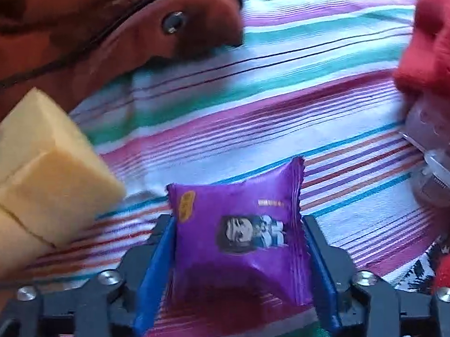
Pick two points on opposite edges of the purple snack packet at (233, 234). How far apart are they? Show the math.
Real size ~ 4.7 cm
Opposite edges: (176, 238), (303, 230)
Size in the image = sqrt((303 - 176)**2 + (238 - 230)**2) = 127 px
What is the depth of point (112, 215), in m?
0.14
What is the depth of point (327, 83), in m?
0.17
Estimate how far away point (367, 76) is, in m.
0.17
